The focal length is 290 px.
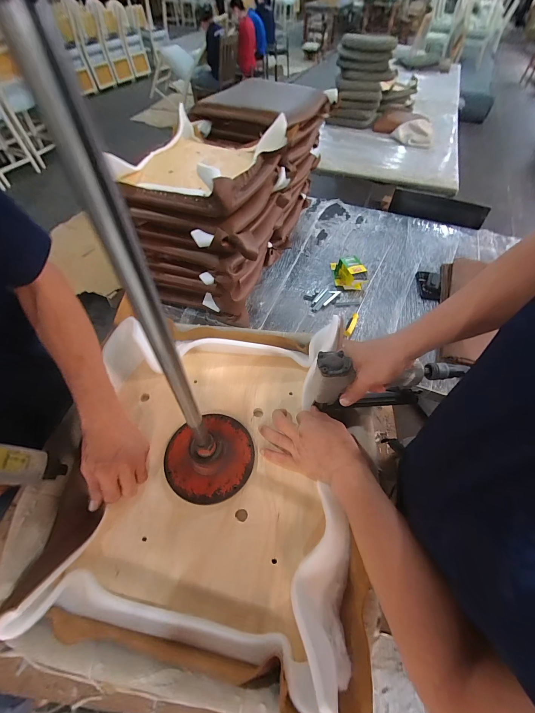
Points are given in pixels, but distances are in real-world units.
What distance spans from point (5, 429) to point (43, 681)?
1.087ft

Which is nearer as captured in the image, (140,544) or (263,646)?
(263,646)

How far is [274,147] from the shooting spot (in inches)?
37.48

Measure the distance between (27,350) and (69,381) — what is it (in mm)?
118

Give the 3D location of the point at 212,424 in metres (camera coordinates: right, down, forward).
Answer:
(-0.096, 0.120, 0.508)

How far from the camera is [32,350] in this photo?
0.477 meters

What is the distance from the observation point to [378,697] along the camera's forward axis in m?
0.372

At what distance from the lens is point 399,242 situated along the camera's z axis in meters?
1.410

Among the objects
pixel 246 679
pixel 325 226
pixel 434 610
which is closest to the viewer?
pixel 434 610

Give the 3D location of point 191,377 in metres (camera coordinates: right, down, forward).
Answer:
(-0.153, 0.041, 0.584)

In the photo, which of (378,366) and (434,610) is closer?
(434,610)

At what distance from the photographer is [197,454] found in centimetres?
44.2

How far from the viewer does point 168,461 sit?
481 mm

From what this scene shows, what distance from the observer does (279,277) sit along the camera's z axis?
1281 millimetres

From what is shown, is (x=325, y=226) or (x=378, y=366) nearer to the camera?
(x=378, y=366)

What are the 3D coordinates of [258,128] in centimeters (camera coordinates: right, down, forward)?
(-3.6, -88.6, 112.9)

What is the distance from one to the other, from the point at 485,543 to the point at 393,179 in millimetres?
2599

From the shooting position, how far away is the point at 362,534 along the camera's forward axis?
1.116 ft

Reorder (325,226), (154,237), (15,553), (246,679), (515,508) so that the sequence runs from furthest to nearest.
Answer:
(325,226)
(154,237)
(15,553)
(246,679)
(515,508)

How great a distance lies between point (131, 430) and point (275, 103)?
1590 mm

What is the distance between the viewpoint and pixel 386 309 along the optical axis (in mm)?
1179

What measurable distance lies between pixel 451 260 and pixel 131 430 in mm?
1488

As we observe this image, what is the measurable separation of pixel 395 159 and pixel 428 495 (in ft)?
9.016
